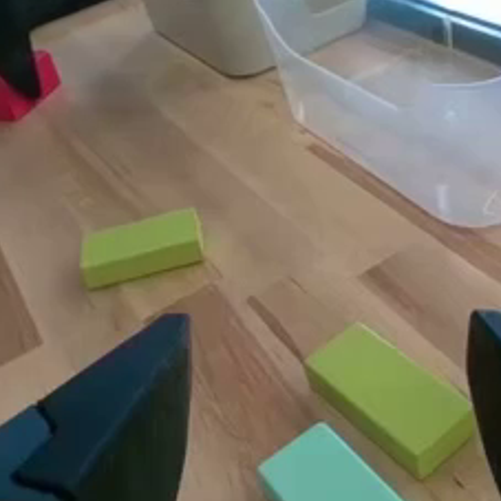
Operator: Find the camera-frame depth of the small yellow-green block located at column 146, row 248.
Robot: Relative to the camera, the small yellow-green block located at column 146, row 248 sits at a depth of 35.7cm.
